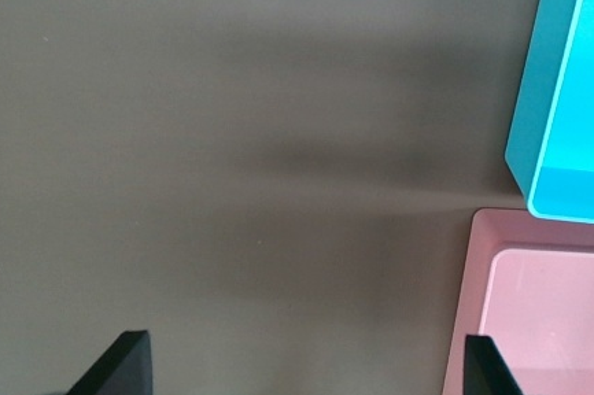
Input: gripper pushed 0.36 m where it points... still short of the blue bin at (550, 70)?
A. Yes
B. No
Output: B
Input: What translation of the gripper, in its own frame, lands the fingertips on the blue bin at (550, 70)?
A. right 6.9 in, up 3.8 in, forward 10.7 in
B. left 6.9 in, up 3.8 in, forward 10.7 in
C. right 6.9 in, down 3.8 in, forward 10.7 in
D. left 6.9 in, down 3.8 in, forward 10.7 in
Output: A
